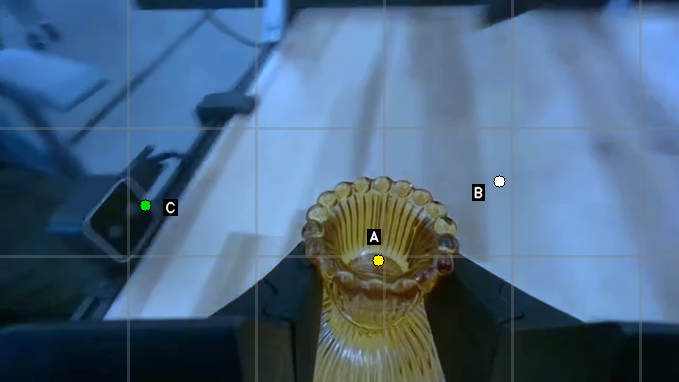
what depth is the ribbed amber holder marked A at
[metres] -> 0.11 m
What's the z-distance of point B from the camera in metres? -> 0.26 m
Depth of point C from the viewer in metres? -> 0.24 m
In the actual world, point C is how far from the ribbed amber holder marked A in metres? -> 0.19 m
